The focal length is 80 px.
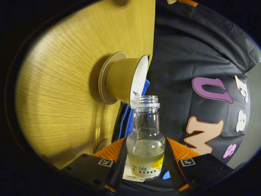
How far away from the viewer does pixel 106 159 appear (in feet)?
0.206

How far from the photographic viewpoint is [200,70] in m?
0.428

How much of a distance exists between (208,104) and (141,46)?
62.3cm

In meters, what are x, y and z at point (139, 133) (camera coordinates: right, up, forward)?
(0.011, -0.056, 0.103)

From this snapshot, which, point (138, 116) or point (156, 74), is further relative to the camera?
point (156, 74)

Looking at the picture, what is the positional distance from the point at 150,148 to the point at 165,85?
1.931 feet

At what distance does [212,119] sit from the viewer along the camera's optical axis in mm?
338

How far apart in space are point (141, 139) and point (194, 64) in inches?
27.78

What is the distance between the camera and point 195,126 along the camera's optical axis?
0.373 metres

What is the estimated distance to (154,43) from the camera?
23.18 inches

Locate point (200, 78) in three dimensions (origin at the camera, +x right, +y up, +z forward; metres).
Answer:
(0.511, 0.183, 0.428)

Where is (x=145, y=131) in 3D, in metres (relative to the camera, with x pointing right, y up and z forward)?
(0.020, -0.051, 0.103)

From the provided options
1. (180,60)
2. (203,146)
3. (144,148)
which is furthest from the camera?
(180,60)

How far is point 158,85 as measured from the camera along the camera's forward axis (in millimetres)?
603

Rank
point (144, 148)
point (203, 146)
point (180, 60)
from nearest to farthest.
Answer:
point (144, 148) < point (203, 146) < point (180, 60)

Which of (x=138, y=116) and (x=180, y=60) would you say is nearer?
(x=138, y=116)

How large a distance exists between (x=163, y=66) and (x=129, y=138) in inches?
25.39

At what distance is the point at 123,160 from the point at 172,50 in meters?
0.809

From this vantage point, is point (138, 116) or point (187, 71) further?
point (187, 71)

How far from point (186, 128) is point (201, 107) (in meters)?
0.207

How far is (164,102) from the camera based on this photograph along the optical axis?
20.65 inches

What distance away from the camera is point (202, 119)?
14.77 inches

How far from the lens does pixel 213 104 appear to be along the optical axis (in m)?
0.368
